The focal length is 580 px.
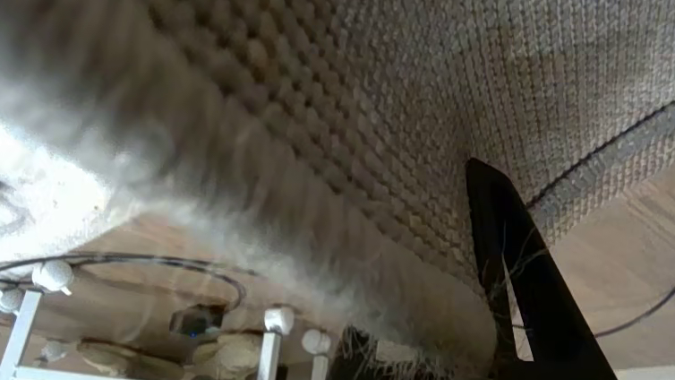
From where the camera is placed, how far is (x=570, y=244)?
26.81 inches

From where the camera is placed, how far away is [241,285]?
958mm

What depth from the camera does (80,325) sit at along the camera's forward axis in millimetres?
1359

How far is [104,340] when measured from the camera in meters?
1.498

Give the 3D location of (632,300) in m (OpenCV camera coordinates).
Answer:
(0.442, 0.165, 0.826)

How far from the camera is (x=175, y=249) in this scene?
32.99 inches

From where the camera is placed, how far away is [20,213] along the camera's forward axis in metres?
0.728

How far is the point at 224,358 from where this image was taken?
1255 millimetres

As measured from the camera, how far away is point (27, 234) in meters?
0.791

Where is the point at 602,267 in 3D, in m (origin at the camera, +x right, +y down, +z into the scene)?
(0.348, 0.101, 0.728)

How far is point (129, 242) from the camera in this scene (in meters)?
0.826

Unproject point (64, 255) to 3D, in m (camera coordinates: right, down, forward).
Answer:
(-0.392, 0.096, 0.883)
